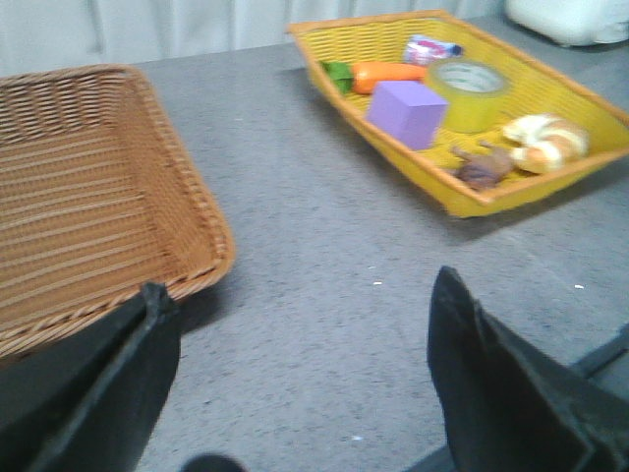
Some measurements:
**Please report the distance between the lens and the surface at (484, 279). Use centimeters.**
Estimated at 42.9cm.

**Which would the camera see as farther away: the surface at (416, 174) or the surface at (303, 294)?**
The surface at (416, 174), it's more distant.

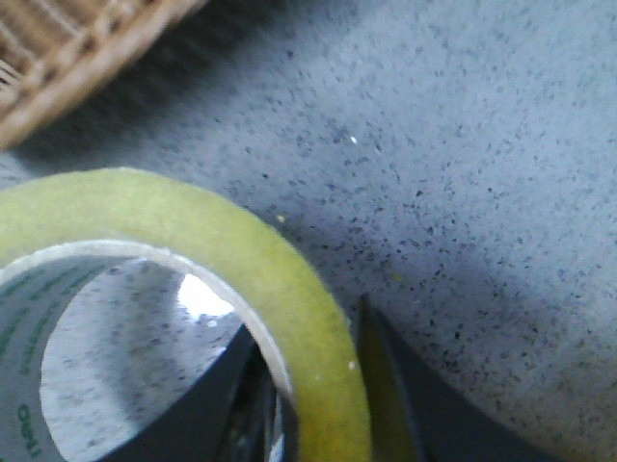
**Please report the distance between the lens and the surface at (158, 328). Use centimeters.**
Estimated at 19.7cm.

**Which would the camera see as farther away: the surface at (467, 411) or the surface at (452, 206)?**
The surface at (452, 206), it's more distant.

